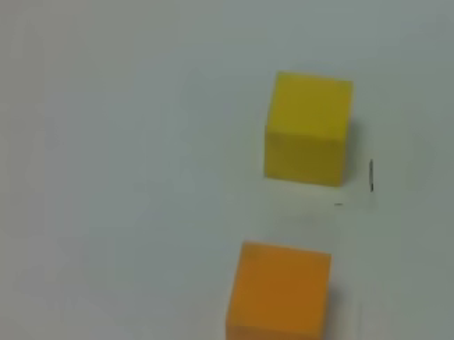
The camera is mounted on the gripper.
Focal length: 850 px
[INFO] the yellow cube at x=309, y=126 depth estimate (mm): 424
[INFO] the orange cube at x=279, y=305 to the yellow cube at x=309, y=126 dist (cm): 10.2
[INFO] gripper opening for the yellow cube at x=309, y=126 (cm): 4.1
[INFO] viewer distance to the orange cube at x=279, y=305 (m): 0.363
